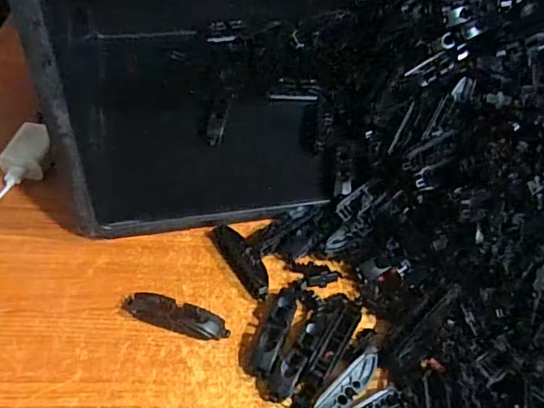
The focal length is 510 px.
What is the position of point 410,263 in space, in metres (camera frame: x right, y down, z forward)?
(0.116, 0.050, 0.430)

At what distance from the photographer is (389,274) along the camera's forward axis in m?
0.435

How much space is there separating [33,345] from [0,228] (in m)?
0.124

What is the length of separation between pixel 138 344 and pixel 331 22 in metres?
0.453

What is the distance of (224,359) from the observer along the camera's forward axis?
1.272 ft

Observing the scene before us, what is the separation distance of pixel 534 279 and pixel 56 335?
0.363 metres

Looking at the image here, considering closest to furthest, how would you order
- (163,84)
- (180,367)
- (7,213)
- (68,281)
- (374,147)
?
(180,367) → (68,281) → (7,213) → (374,147) → (163,84)

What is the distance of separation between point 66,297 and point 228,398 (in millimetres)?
154

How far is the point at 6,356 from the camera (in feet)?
1.222

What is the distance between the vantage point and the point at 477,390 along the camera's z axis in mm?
355

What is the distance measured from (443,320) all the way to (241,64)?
0.369 meters

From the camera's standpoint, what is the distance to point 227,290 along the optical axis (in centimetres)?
42.9

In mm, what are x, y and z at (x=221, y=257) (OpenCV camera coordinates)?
(-44, 47, 451)

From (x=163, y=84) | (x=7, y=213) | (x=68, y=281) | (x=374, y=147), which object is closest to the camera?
(x=68, y=281)

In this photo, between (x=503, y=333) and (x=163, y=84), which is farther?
(x=163, y=84)

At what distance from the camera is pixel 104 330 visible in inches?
15.57

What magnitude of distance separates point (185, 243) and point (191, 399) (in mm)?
142

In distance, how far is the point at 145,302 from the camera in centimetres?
39.9

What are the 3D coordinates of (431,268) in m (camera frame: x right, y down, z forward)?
(0.131, 0.053, 0.421)

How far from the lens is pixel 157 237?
0.460 metres

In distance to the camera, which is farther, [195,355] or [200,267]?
[200,267]

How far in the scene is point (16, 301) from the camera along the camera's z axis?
40.3 cm
